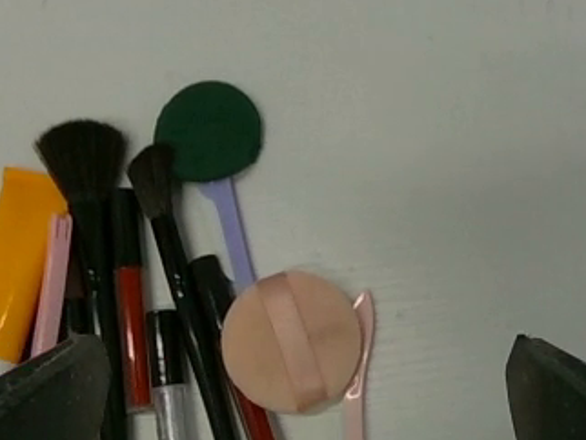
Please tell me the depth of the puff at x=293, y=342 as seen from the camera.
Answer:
approx. 293 millimeters
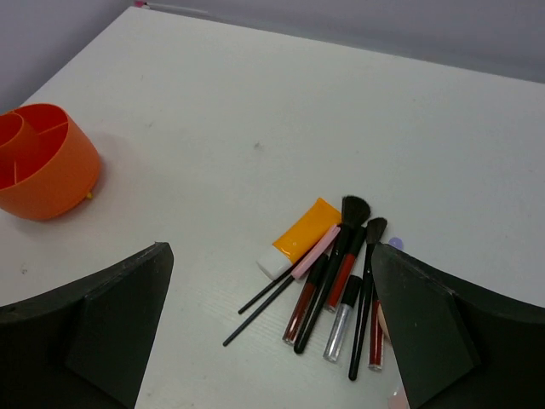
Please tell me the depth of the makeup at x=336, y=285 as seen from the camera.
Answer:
approx. 361 millimeters
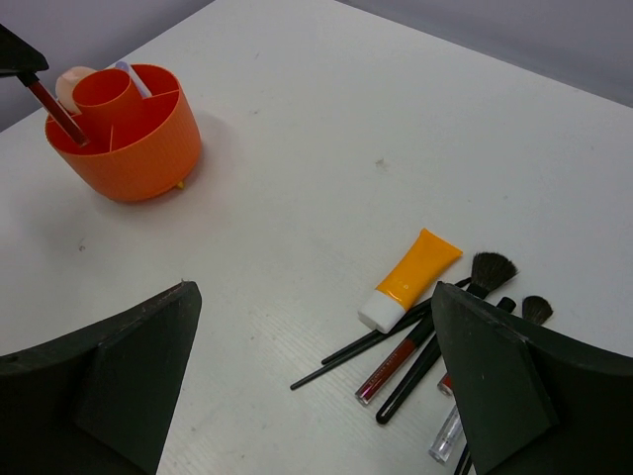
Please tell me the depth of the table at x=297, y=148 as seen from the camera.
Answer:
approx. 485 millimeters
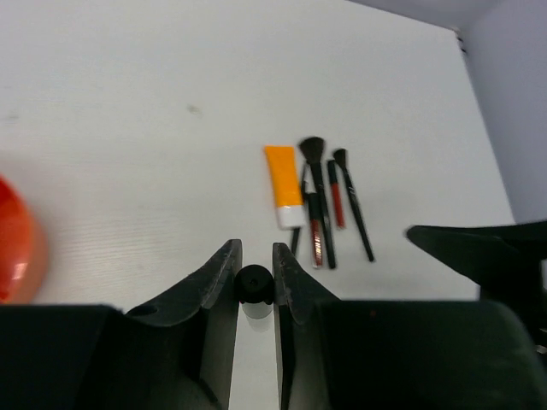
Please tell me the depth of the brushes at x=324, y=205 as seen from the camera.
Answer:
approx. 465 millimeters
